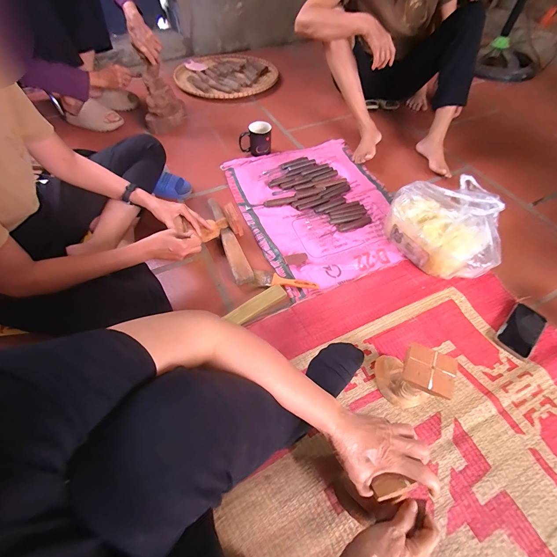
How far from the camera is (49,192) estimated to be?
28.78 inches

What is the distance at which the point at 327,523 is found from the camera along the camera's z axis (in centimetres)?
50.0

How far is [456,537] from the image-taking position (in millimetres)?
493

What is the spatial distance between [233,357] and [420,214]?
26.36 inches

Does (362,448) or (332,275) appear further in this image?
(332,275)

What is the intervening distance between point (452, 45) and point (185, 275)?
111.8 cm

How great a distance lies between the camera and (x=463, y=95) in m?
0.996

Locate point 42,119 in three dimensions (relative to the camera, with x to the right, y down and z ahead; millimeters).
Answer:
(-509, -342, 640)

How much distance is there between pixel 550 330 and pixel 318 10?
3.666 feet

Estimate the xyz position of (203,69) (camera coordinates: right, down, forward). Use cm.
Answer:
(-37.3, -103.9, 147.9)

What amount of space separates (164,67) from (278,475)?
183.4cm

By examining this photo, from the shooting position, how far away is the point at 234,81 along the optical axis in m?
1.405

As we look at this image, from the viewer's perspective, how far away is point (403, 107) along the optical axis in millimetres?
1293

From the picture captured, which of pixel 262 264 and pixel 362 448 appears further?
pixel 262 264

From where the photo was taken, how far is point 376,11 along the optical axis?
101.5cm

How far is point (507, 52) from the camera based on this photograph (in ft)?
4.728

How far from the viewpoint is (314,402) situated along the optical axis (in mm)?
376

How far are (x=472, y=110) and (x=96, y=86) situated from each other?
1.542m

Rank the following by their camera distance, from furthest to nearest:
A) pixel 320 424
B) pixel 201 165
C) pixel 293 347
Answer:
pixel 201 165 > pixel 293 347 > pixel 320 424

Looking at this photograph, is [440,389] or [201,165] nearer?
[440,389]

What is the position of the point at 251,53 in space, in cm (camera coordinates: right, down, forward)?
(-14.7, -122.4, 161.6)

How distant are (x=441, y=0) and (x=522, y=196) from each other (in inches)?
27.99

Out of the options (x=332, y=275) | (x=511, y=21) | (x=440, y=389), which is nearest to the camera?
(x=440, y=389)
